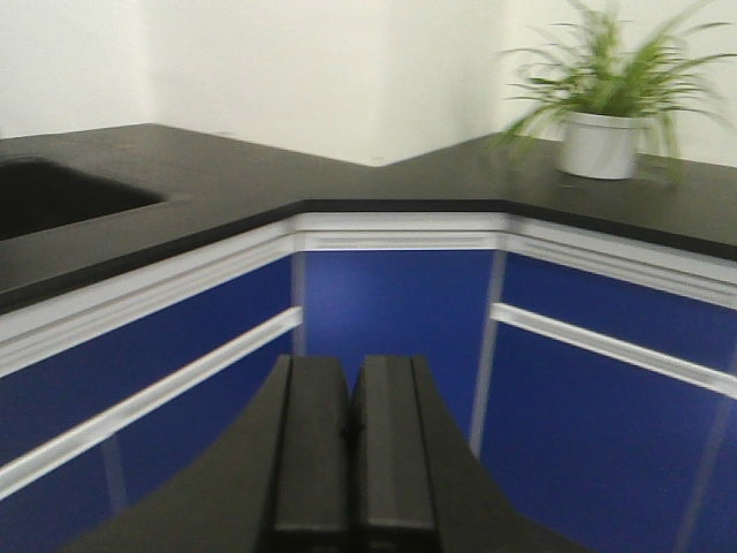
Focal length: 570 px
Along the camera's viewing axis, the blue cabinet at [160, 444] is 32.5 in out.
